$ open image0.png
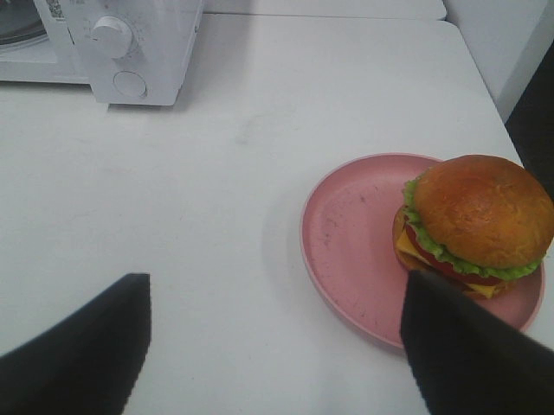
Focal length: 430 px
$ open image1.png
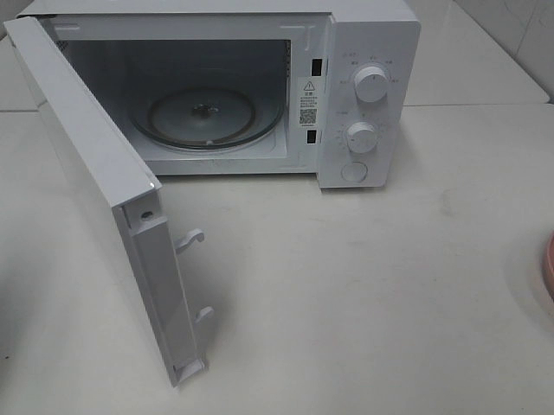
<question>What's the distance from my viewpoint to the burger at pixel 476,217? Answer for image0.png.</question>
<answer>30.7 cm</answer>
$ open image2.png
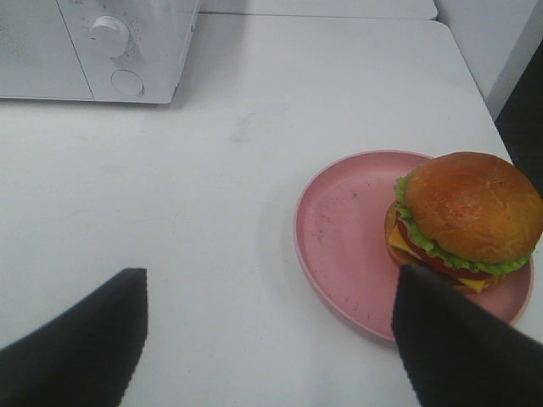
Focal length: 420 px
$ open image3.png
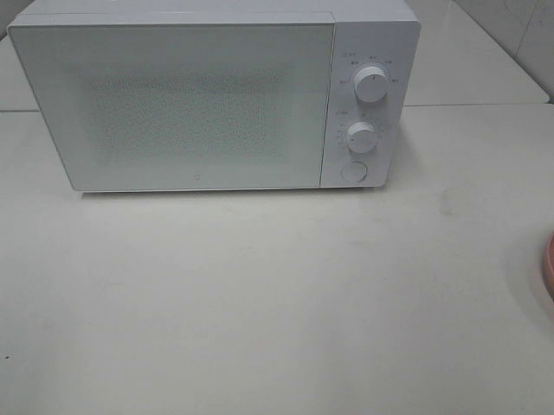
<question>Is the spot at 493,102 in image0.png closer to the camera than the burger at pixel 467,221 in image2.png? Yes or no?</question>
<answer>no</answer>
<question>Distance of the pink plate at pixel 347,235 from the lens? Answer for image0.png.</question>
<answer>40.7 cm</answer>
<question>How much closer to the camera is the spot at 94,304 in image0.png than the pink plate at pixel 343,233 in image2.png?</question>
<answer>30.9 cm</answer>
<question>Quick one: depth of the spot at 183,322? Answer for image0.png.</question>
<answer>35.9 cm</answer>
